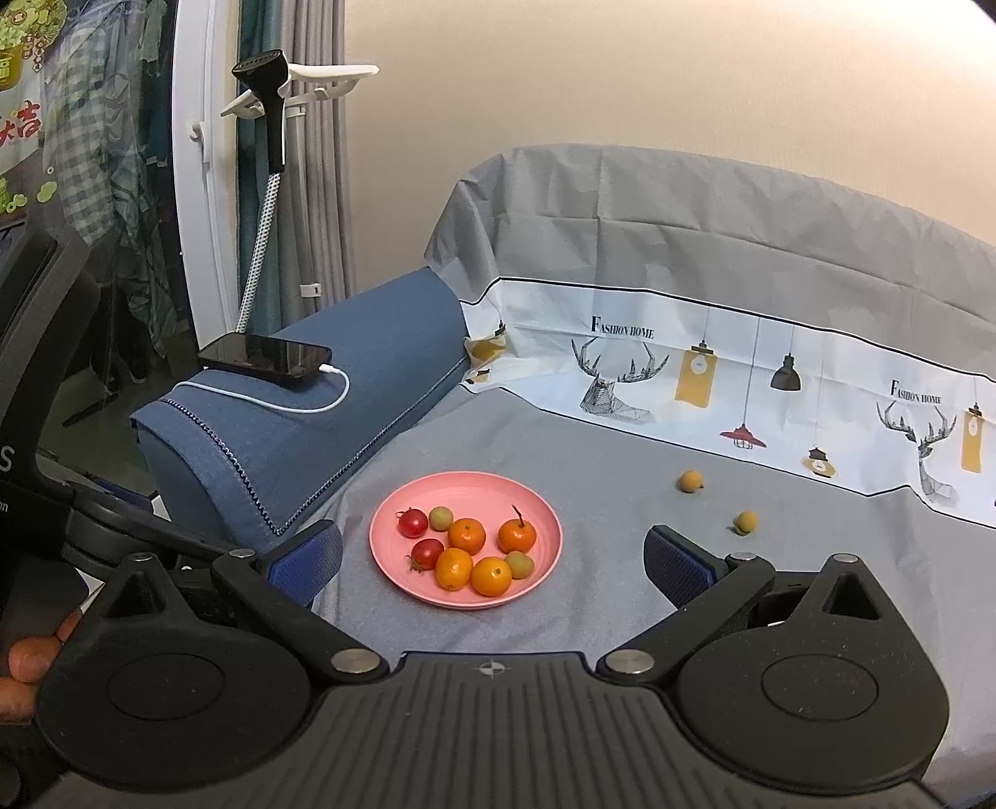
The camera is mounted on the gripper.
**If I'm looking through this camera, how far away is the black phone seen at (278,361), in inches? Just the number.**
18.8

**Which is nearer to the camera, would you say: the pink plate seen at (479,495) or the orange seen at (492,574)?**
orange

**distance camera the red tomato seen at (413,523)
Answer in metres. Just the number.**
0.477

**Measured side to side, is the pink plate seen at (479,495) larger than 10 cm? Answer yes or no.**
yes

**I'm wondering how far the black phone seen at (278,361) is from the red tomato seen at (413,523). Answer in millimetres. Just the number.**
232

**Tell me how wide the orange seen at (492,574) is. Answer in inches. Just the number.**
1.5

